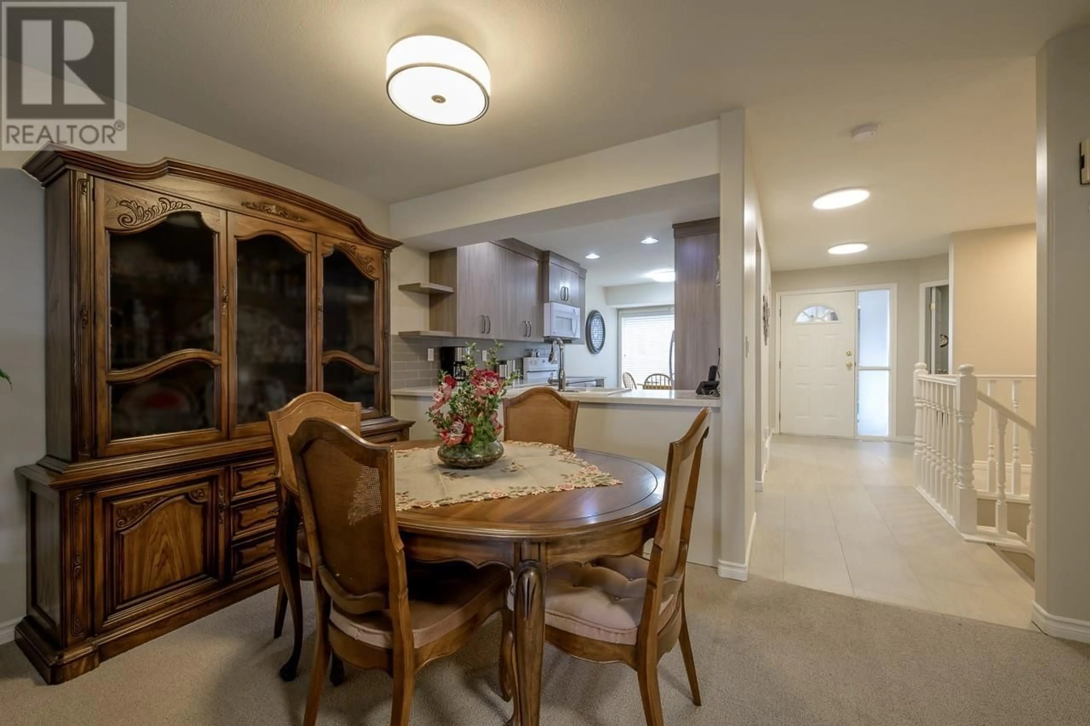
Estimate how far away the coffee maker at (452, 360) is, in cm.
405.5
